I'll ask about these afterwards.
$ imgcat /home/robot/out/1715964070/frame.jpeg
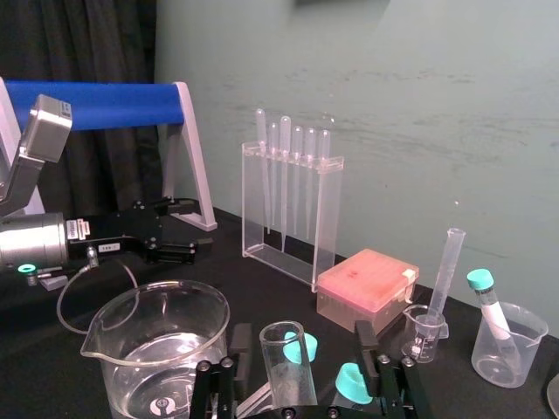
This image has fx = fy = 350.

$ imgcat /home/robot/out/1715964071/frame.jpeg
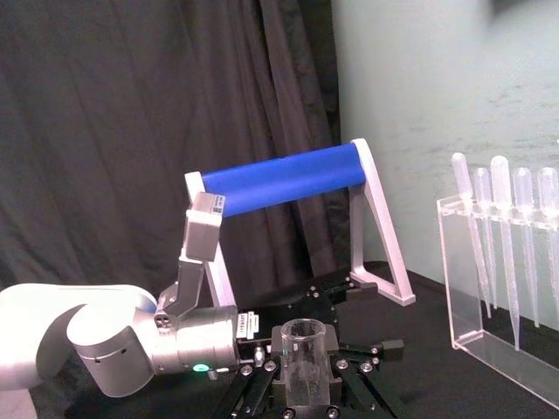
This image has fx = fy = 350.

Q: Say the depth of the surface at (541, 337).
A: about 41.1 centimeters
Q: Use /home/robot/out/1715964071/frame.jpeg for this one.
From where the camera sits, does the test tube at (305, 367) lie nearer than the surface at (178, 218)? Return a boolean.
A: true
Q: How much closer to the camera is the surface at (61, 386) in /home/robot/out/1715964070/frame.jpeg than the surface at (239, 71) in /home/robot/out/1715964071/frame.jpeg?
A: 70.9 centimeters
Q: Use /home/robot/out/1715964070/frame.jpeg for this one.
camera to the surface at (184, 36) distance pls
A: about 116.5 centimeters
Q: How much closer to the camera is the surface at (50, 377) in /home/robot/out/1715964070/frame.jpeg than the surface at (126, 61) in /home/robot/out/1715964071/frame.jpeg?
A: 73.8 centimeters
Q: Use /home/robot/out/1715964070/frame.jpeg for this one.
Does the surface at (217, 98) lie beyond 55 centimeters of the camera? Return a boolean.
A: true
